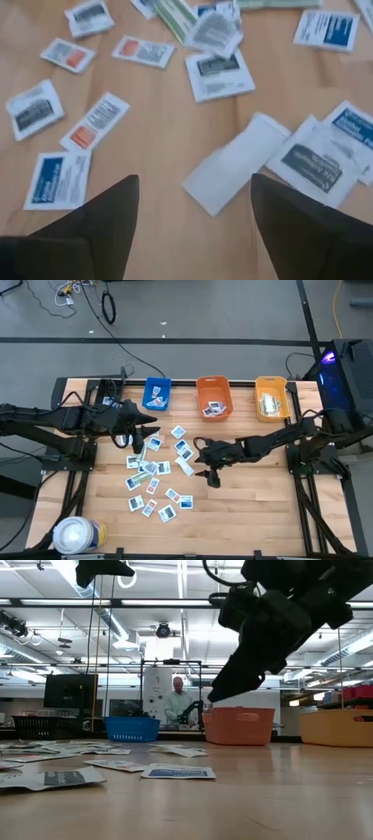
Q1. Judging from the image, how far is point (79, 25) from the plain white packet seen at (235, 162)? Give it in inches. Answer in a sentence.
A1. I get 9.4 inches.

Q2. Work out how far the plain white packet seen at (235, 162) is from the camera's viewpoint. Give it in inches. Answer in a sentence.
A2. The plain white packet seen at (235, 162) sits about 7.4 inches away.

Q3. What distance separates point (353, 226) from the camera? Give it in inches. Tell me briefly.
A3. Around 2.5 inches.

